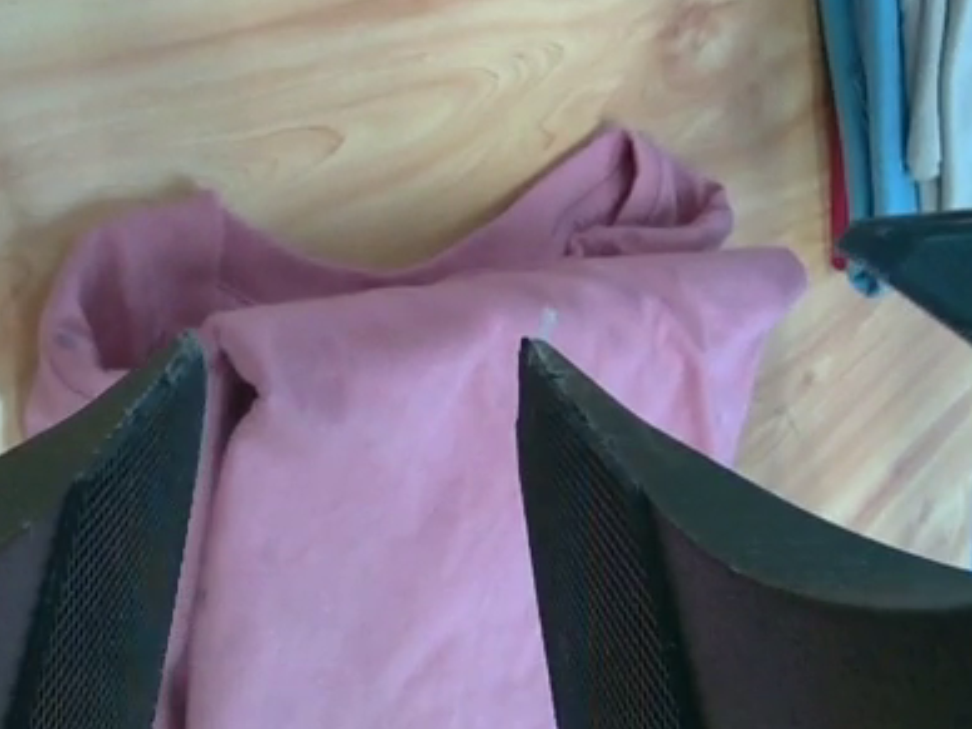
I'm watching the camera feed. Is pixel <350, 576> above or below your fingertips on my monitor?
In the picture, pixel <350, 576> is below the fingertips.
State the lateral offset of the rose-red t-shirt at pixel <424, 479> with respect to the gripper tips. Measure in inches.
I'd say 0.6in to the right.
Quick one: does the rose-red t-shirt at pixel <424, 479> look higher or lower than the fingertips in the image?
In the image, the rose-red t-shirt at pixel <424, 479> appears lower than the fingertips.
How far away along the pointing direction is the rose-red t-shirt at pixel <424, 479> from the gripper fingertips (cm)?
I'd say 2.3cm.
